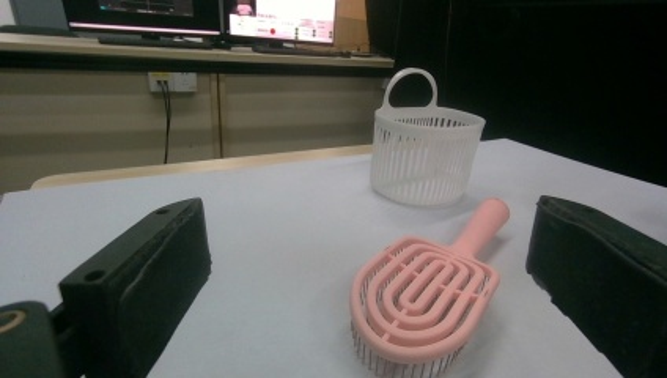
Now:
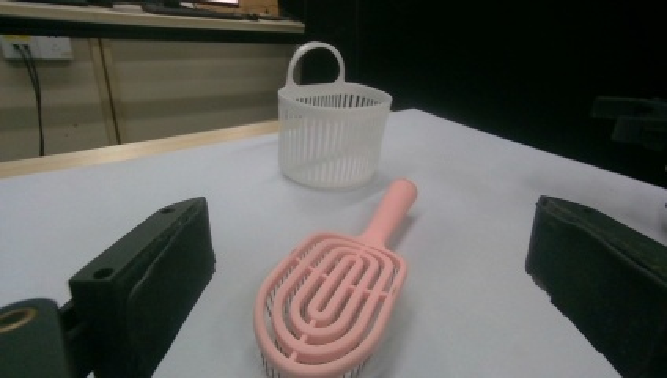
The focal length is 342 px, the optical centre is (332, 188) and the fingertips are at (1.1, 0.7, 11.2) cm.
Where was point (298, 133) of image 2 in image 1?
[390, 150]
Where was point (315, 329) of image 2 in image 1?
[406, 317]
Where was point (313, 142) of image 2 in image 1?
[405, 160]
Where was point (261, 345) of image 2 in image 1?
[356, 324]
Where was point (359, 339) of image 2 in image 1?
[450, 331]
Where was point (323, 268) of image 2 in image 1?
[414, 267]
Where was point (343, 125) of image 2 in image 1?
[435, 144]
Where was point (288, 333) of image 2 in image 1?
[381, 316]
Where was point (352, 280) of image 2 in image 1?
[442, 281]
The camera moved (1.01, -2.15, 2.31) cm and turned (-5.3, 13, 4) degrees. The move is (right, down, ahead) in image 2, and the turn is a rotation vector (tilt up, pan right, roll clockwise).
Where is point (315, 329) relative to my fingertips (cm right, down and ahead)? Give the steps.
Same point in image 1: (406, 317)
Lens distortion: small
Without the rotation = (406, 317) rotated by (5.3, -13, -4) degrees = (334, 277)
Disparity in y = 277 − 329 = -52 px
Pixels from centre = 277 − 188 = 89 px
Depth = (focal length × move down − pixels from centre × move ahead) ÷ disparity = (342 × (-2.15) − 89 × 2.31) ÷ (-52) = (-735.3 − 205.59) ÷ (-52) = -940.89 ÷ (-52) = 18.1 cm
Right of the camera = (x − centre x) × depth ÷ focal length = (315 − 332) × 18.1 ÷ 342 = -0.9 cm
Down from the camera = (y − centre y) × depth ÷ focal length = (329 − 188) × 18.1 ÷ 342 = 7.5 cm
From the fingertips = (right, down, depth) − fingertips = (-0.9, 7.5, 18.1) − (1.1, 0.7, 11.2) = (-2.0, 6.8, 6.9) cm
Between the fingers? no
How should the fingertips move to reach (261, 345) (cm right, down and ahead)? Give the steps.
Same point in image 1: (356, 324)
Lens distortion: small
Without the rotation = (356, 324) rotated by (5.3, -13, -4) degrees = (287, 290)
Disparity in y = 290 − 345 = -55 px
Pixels from centre = 290 − 188 = 102 px
Depth = (focal length × move down − pixels from centre × move ahead) ÷ disparity = (342 × (-2.15) − 102 × 2.31) ÷ (-55) = (-735.3 − 235.62) ÷ (-55) = -970.92 ÷ (-55) = 17.7 cm
Right of the camera = (x − centre x) × depth ÷ focal length = (261 − 332) × 17.7 ÷ 342 = -3.7 cm
Down from the camera = (y − centre y) × depth ÷ focal length = (345 − 188) × 17.7 ÷ 342 = 8.1 cm
From the fingertips = (right, down, depth) − fingertips = (-3.7, 8.1, 17.7) − (1.1, 0.7, 11.2) = (-4.8, 7.4, 6.5) cm
Between the fingers? no
